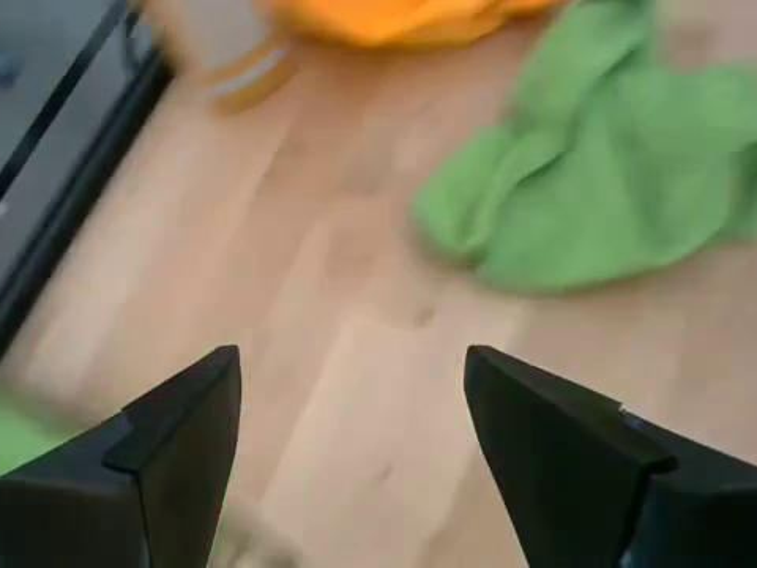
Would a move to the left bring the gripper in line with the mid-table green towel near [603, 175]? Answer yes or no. no
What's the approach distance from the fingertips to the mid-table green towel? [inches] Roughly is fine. 7
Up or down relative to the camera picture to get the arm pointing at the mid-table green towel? up
